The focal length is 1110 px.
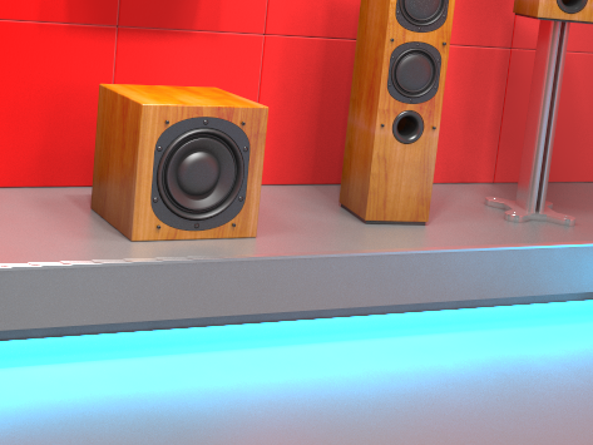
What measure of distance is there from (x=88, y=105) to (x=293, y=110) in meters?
0.71

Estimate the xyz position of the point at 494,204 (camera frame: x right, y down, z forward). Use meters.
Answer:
(0.66, -0.06, 3.73)

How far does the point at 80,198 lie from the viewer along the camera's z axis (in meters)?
3.25

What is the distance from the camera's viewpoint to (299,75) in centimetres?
365

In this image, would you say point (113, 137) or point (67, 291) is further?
point (113, 137)

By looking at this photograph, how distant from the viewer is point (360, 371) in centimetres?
284

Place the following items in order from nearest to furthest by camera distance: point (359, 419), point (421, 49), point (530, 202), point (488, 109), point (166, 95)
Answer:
point (359, 419), point (166, 95), point (421, 49), point (530, 202), point (488, 109)

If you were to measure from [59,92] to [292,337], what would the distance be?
1.02 metres

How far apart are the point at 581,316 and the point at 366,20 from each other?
1126mm

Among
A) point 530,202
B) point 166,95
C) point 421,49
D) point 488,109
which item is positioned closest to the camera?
point 166,95

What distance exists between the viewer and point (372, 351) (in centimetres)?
299

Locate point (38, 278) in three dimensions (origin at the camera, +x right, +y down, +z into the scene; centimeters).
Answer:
(-60, 13, 257)

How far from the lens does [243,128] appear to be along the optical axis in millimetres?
2922

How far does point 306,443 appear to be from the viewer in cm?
240

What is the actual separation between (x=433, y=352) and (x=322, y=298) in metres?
0.34

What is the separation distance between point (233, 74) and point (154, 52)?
28 centimetres

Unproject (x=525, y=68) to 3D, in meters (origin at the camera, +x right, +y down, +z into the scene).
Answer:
(0.84, -0.57, 4.09)

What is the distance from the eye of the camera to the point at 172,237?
9.53 ft

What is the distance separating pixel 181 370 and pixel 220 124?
639 millimetres

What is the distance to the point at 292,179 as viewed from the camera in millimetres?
3745

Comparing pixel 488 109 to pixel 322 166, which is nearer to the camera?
pixel 322 166

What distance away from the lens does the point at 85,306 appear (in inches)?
104

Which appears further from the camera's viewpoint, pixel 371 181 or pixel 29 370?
pixel 371 181
